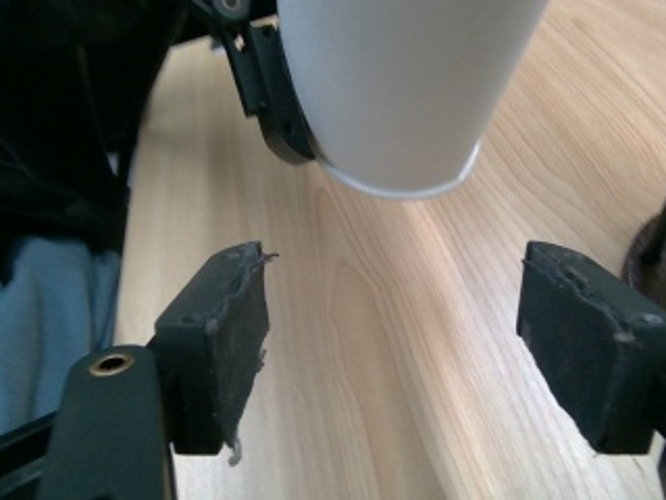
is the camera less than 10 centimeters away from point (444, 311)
no

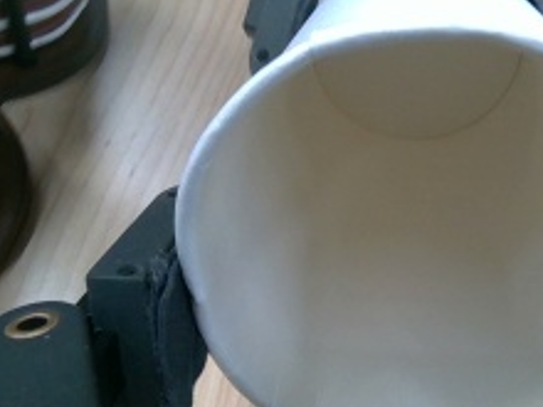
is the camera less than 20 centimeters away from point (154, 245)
yes

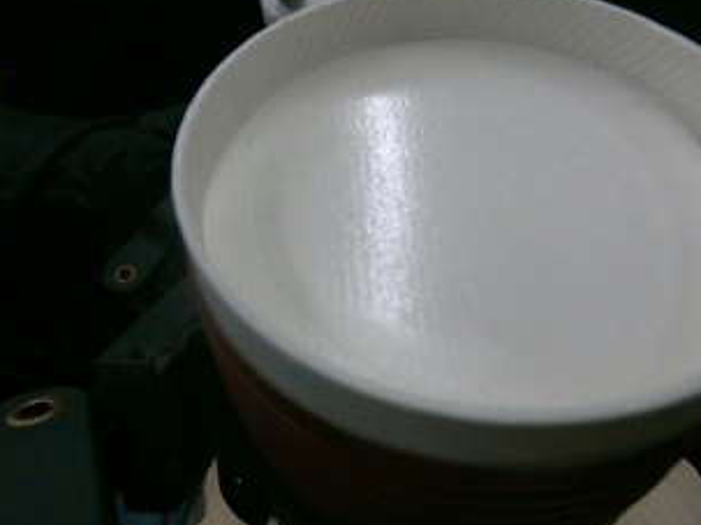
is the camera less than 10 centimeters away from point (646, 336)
yes

